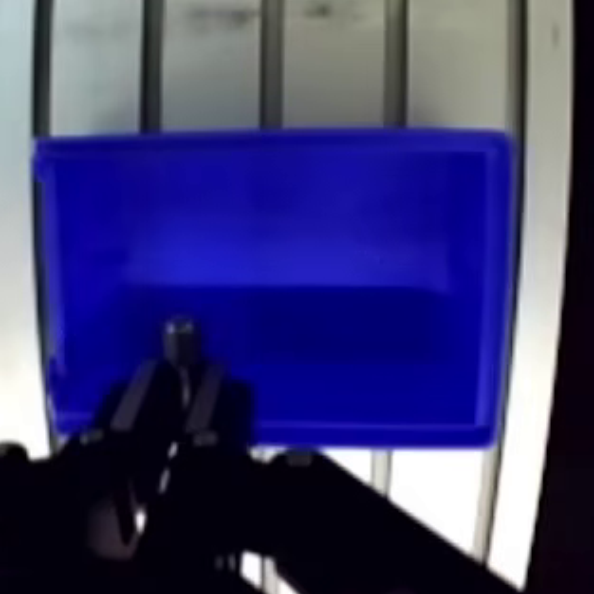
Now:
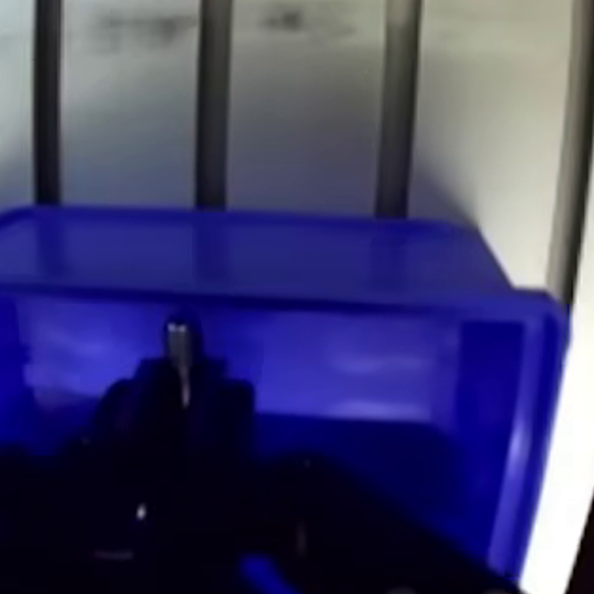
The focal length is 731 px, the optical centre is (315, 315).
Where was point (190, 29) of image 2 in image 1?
[255, 17]
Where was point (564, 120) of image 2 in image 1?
[506, 70]
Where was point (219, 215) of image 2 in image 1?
[278, 137]
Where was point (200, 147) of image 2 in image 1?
[261, 96]
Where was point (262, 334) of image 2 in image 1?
[308, 224]
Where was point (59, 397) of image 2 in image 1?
[152, 285]
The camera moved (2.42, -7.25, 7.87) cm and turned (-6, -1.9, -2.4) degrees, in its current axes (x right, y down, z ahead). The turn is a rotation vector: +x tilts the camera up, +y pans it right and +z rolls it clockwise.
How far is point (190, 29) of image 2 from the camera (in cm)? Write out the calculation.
In image 1: (255, 17)
Lens distortion: too large to triangulate
Depth by eye ≈ 18.4 cm
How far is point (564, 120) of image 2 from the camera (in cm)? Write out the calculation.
In image 1: (506, 70)
Lens distortion: too large to triangulate
Depth by eye ≈ 18.9 cm
